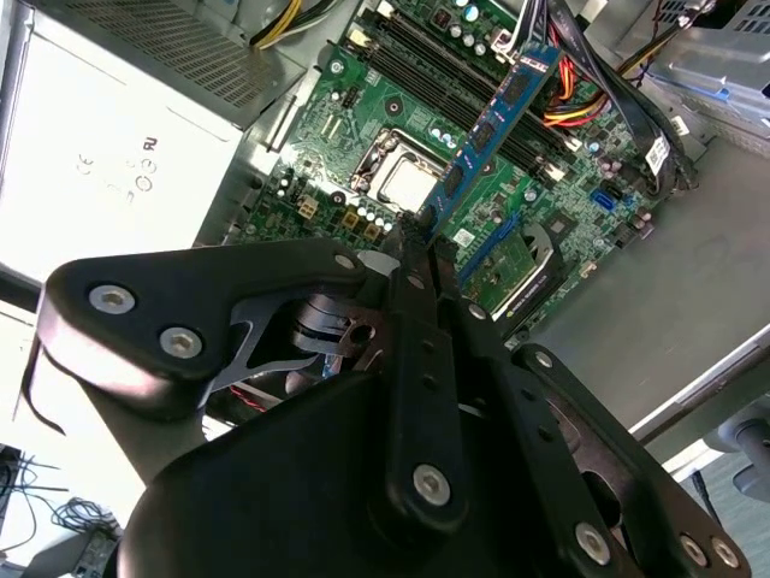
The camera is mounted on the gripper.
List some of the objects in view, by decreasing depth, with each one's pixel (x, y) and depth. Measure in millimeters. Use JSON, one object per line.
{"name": "green expansion card", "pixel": [403, 88], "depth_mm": 299}
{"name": "black cable bundle", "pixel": [646, 124], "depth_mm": 238}
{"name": "silver metal computer case", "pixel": [718, 69], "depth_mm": 202}
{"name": "silver metal computer case", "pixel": [123, 122], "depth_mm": 177}

